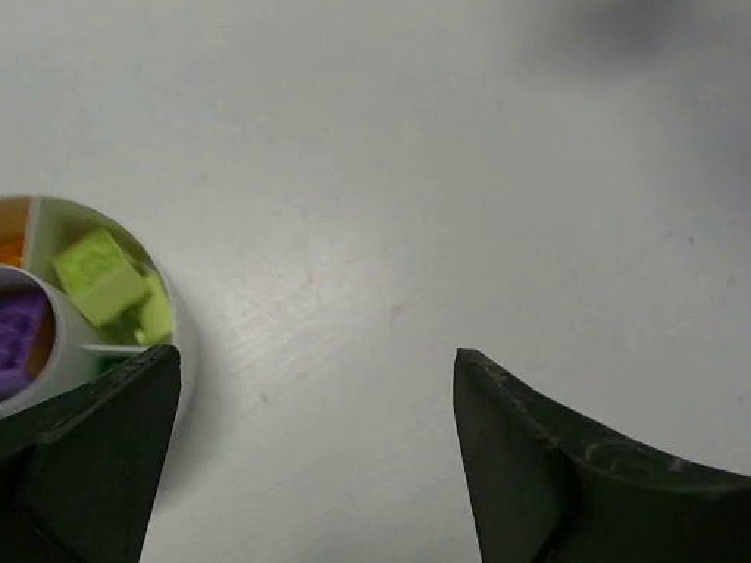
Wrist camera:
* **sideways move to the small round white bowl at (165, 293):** Left 8 centimeters
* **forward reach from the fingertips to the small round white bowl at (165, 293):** 10 centimeters
